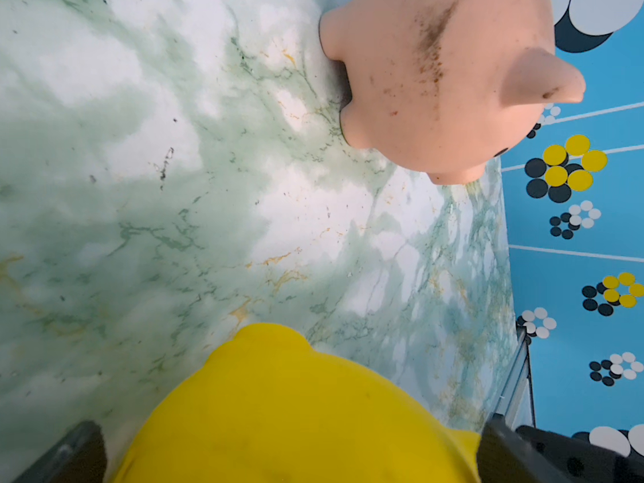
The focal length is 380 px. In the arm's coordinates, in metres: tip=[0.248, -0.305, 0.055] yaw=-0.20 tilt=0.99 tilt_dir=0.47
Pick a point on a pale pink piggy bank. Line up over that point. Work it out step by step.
Pale pink piggy bank: pixel (441, 38)
Spot straight below the gripper: (168, 397)
Gap right in the picture ~ 0.092 m
Gap up in the picture ~ 0.131 m
Picture right, in the arm's axes = (cos(yaw), sin(yaw)) = (cos(-0.20), sin(-0.20)) = (0.980, -0.199)
Picture up, in the arm's axes = (-sin(yaw), cos(yaw)) = (0.199, 0.980)
Move = gap right * picture right + gap up * picture up = 0.092 * (0.980, -0.199) + 0.131 * (0.199, 0.980) = (0.116, 0.110) m
Goal = tip + move = (0.248, -0.305) + (0.116, 0.110) = (0.364, -0.195) m
Length of the move = sqrt(0.116**2 + 0.110**2) = 0.160 m
Lined up before the move (within 0.02 m)? 0.160 >= 0.02, so no
